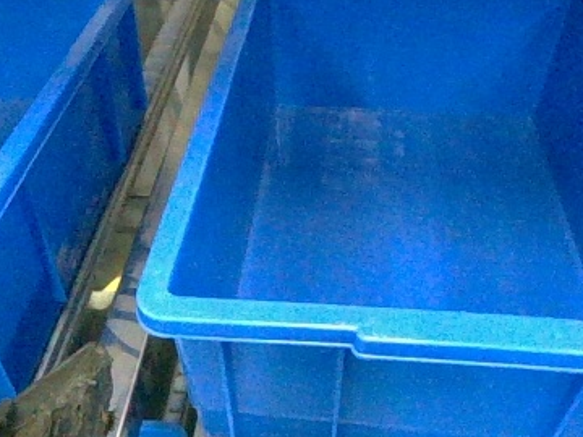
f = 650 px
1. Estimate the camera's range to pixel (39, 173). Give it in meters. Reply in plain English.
Pixel (39, 173) sits 0.476 m from the camera.
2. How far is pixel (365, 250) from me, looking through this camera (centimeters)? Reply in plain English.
Along the camera's viewing axis, pixel (365, 250) is 61.3 cm out.
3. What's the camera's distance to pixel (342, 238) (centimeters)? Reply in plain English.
Along the camera's viewing axis, pixel (342, 238) is 62.4 cm out.
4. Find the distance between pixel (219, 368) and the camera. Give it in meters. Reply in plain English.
The distance between the lens and pixel (219, 368) is 0.374 m.
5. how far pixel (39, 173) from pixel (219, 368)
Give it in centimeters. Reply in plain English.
Pixel (39, 173) and pixel (219, 368) sit about 21.2 cm from each other.
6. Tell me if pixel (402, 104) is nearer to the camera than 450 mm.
No.
